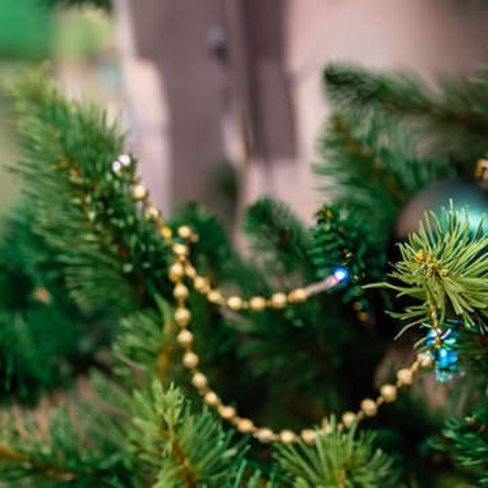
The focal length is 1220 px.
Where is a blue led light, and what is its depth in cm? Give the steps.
Pixel: (443, 353)
Edges: (442, 331), (447, 380)
Size in pixels = sqrt((447 - 442)^2 + (380 - 331)^2) = 49 px
Physical size: about 2.3 cm
Distance = focal length * physical size / size in pixels = 1220 * 2.3 / 49 = 57.3 cm
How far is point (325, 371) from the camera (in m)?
0.705
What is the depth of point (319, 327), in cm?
68.4
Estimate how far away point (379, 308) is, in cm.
63.0
